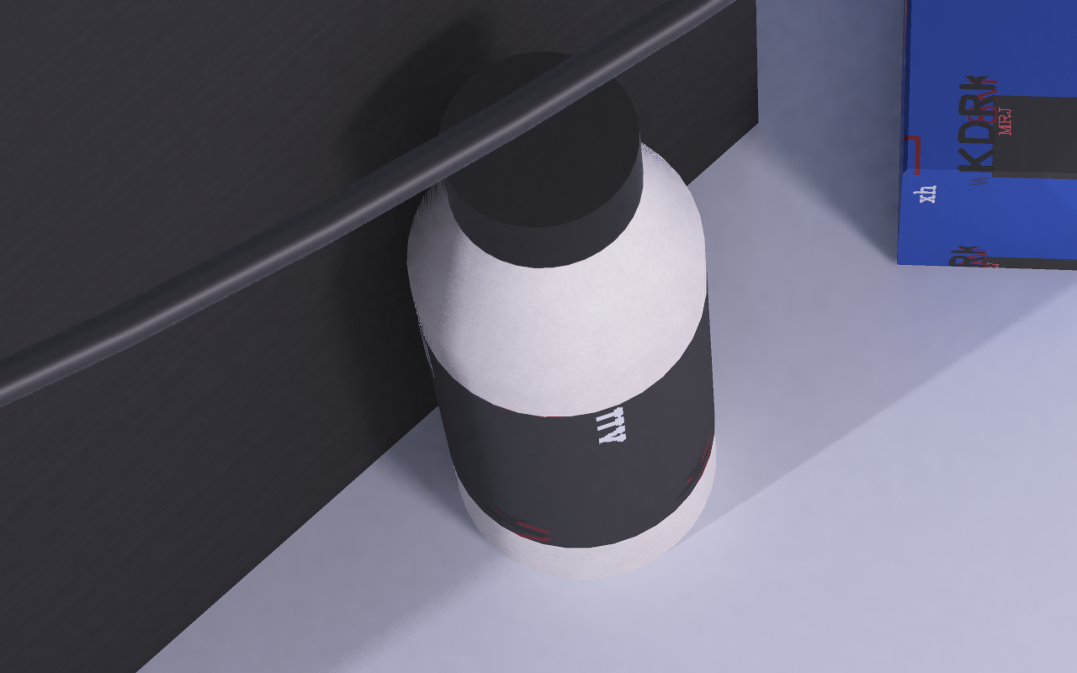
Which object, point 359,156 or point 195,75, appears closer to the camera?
point 195,75

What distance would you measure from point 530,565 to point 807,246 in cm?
8.2

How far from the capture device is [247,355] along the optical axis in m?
0.506

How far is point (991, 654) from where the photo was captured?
547 mm

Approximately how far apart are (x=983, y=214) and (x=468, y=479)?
10.5cm

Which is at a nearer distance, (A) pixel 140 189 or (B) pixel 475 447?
(A) pixel 140 189

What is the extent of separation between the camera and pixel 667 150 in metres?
0.574

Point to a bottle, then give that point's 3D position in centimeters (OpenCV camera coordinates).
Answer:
(568, 333), at (0.5, 0.0, 47.9)

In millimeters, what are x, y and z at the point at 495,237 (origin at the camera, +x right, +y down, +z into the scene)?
(-6, -15, 464)

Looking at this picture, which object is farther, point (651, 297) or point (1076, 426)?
point (1076, 426)

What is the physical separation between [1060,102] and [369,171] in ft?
0.439

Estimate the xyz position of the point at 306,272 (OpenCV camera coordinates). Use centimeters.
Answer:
(-3.7, -1.0, 50.1)

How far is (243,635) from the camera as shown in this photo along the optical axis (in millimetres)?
559

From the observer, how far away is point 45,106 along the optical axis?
1.357 ft

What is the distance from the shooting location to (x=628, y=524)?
54.0cm

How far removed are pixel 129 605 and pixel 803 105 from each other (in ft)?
0.534

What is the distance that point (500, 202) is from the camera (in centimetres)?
46.0

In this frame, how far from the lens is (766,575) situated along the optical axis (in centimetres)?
55.7
